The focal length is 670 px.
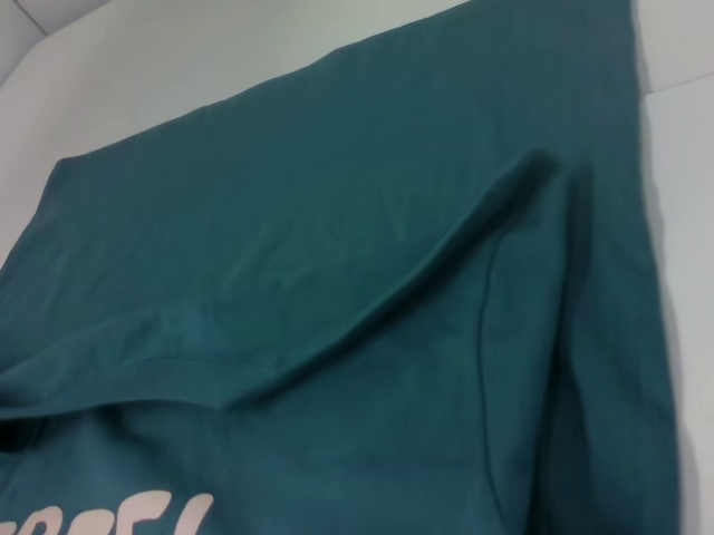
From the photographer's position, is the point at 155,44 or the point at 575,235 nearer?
the point at 575,235

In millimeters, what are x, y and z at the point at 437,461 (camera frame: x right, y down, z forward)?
(28, 73, 256)

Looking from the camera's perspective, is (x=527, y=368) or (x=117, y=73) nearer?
(x=527, y=368)

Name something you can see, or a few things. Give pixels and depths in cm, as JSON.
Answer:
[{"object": "raised ridge", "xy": [446, 262], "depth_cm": 32.0}]

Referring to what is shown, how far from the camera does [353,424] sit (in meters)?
0.289

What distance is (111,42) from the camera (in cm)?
88.4

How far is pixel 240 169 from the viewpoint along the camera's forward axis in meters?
0.491

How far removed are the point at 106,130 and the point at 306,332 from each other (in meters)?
0.447

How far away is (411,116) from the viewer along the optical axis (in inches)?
16.63

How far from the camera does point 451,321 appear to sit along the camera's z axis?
0.296m

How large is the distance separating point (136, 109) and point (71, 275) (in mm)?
230

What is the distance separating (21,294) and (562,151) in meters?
0.431

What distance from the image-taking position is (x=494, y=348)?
27.6cm

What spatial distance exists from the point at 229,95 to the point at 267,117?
8.5 cm

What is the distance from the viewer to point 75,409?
40.2 cm

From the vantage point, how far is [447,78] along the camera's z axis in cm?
42.8

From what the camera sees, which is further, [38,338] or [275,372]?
[38,338]

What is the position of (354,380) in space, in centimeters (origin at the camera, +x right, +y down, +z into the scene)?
(-0.4, 5.0, 30.5)
